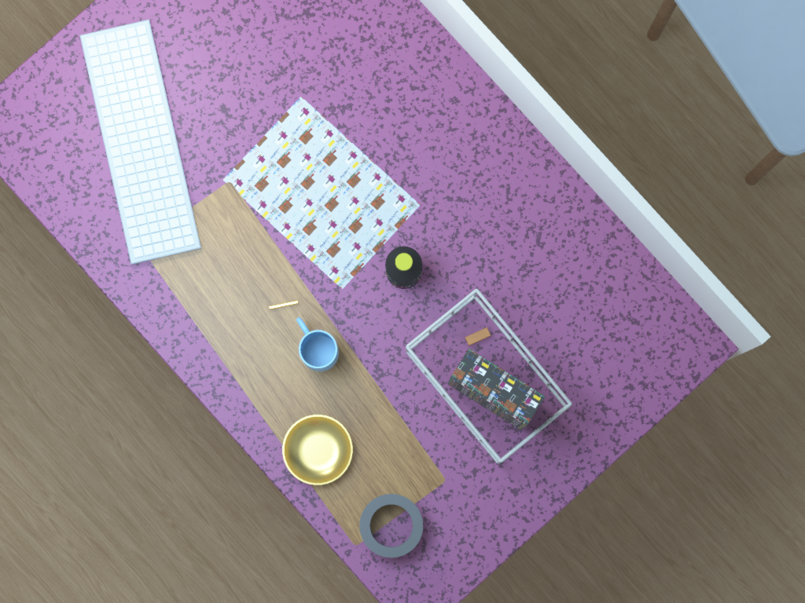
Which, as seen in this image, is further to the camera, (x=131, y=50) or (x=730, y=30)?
(x=730, y=30)

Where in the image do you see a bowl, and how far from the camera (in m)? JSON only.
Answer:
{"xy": [317, 449], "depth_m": 4.002}

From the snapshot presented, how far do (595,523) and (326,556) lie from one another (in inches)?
22.74

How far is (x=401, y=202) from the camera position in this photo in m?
4.049

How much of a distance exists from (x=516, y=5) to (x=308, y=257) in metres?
1.064

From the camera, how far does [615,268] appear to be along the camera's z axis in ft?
13.246

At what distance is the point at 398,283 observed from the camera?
394.0cm

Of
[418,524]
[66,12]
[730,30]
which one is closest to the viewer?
[418,524]

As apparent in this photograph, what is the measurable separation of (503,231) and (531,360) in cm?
25.9

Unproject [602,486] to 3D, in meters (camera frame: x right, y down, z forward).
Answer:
(0.427, 0.395, 4.739)

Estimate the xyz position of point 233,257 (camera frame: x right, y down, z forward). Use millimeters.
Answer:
(-308, -81, 4039)

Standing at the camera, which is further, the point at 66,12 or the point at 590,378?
the point at 66,12

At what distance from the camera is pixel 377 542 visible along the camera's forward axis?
12.973 feet

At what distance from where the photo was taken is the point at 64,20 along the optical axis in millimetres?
4835

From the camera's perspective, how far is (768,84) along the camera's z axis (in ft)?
14.284

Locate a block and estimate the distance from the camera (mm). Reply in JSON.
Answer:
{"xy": [477, 336], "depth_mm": 4013}

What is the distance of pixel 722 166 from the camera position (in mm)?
4803

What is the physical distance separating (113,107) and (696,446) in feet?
4.941

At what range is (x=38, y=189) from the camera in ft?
13.295
